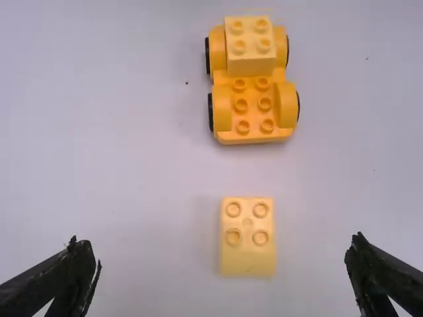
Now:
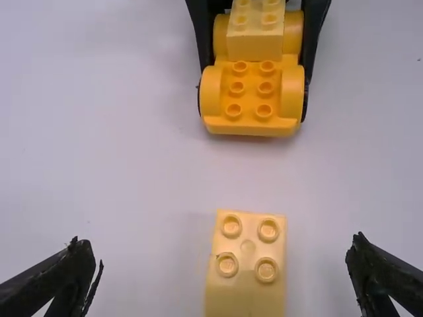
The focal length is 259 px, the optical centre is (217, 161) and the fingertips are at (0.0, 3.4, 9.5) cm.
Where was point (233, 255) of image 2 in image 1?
[237, 229]
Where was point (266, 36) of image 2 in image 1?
[263, 59]
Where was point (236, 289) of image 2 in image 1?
[240, 254]
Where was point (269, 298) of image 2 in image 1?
[264, 258]
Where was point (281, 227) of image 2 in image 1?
[270, 206]
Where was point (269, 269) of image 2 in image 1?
[263, 237]
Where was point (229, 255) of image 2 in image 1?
[235, 230]
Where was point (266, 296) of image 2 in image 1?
[261, 256]
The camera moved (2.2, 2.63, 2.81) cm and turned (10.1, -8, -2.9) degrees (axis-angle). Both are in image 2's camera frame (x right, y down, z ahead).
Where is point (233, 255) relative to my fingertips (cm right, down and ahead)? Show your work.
Match in image 1: (237, 229)
Lens distortion: small
With the camera's turn undone = (237, 229) rotated by (-10.1, 8, 2.9) degrees = (272, 285)
Shift in x = 272 - 233 = 39 px
Pixels from centre = 272 - 217 = 55 px
Depth = (focal length × move right - pixels from centre × move ahead) / shift = (259 × 2.2 - 55 × 2.81) / 39 = (569.8 - 154.55) / 39 = 415.25 / 39 = 10.6 cm
Right of the camera = (x - centre x) × depth / focal length = (233 - 217) × 10.6 / 259 = 0.7 cm
Down from the camera = (y - centre y) × depth / focal length = (255 - 161) × 10.6 / 259 = 3.8 cm
Offset = (right, down, depth) - fingertips = (0.7, 3.8, 10.6) - (0.0, 3.4, 9.5) = (0.7, 0.4, 1.1) cm
Between the fingers? maybe
